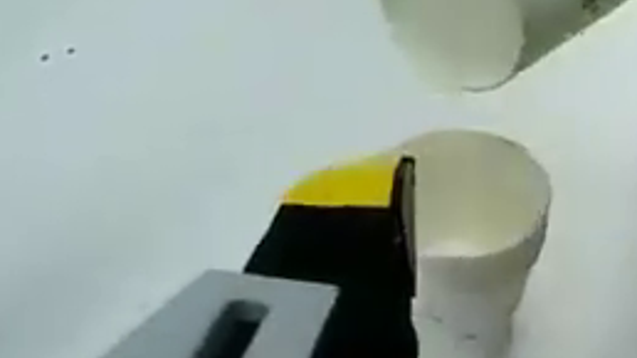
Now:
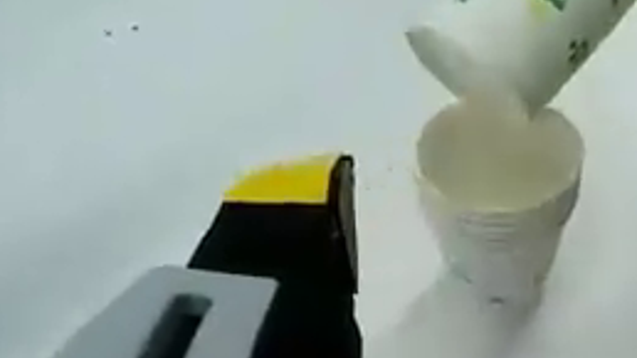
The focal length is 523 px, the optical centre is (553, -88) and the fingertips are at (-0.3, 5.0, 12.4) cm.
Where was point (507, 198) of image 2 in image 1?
[474, 242]
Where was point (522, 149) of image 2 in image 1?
[484, 189]
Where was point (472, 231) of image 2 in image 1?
[439, 273]
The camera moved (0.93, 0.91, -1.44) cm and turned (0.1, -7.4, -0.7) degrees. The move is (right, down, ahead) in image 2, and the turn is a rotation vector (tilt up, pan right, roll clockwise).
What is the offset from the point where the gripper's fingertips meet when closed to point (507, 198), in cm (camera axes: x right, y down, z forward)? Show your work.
In image 1: (474, 242)
Lens distortion: too large to triangulate
Depth ≈ 18.5 cm
Right of the camera ≈ -1.8 cm
Down from the camera ≈ 11.4 cm
Offset = (right, down, depth) - fingertips = (-1.8, 11.4, 18.5) - (-0.3, 5.0, 12.4) = (-1.5, 6.4, 6.1) cm
If I closed now, would that point be between the fingertips? no
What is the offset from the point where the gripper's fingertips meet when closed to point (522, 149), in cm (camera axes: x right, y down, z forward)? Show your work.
In image 1: (484, 189)
Lens distortion: too large to triangulate
Depth ≈ 21.6 cm
Right of the camera ≈ -1.4 cm
Down from the camera ≈ 10.5 cm
Offset = (right, down, depth) - fingertips = (-1.4, 10.5, 21.6) - (-0.3, 5.0, 12.4) = (-1.1, 5.5, 9.2) cm
If I closed now, would that point be between the fingertips? no
